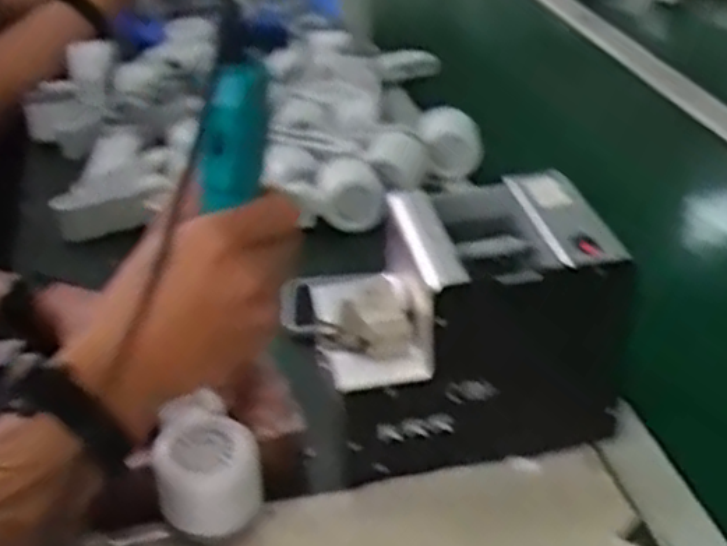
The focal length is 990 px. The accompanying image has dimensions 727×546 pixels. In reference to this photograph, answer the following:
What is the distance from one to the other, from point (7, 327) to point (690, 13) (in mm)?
1109

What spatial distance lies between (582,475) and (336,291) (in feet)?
0.633

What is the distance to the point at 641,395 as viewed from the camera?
761 millimetres

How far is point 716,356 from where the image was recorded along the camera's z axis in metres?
0.775

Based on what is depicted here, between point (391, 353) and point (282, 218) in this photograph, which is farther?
point (391, 353)

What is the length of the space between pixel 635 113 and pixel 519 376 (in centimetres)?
65.2

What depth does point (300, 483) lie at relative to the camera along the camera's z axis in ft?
2.068

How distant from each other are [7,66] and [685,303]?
664mm

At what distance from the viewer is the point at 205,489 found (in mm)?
527

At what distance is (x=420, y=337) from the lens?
588 mm

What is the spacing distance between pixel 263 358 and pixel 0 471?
0.203 m

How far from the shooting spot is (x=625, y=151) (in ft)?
3.761

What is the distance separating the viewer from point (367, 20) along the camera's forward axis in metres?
1.192

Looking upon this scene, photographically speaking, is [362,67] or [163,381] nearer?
[163,381]

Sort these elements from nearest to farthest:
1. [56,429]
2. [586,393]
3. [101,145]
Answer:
[56,429] < [586,393] < [101,145]

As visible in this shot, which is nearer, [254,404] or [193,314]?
[193,314]

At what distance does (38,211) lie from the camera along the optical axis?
0.835 metres

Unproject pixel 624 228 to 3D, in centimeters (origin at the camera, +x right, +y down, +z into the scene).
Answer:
(29.0, -4.9, 110.7)

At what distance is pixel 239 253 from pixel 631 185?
0.753m

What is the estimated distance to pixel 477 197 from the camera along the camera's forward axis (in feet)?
2.150

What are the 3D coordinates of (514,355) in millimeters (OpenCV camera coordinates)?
(88, 48, 578)

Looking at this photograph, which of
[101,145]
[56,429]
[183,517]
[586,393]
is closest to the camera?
[56,429]

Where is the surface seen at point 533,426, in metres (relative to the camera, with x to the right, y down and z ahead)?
(0.105, 0.094, 0.606)
